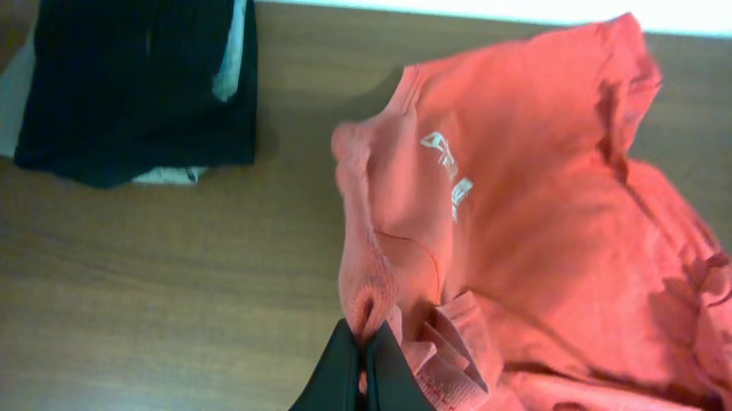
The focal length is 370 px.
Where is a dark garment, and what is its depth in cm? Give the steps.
Position in the image: (128, 115)
Opposite edges: (30, 93), (255, 93)
Size in pixels = 255 - 30 = 225 px
Real size ≈ 26.4 cm
Depth = focal length · real size / size in pixels = 370 · 26.4 / 225 = 43.4 cm
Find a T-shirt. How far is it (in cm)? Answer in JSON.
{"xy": [534, 262], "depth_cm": 42.0}
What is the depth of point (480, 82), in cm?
48.3
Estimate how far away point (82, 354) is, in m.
0.392
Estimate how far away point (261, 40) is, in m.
0.518
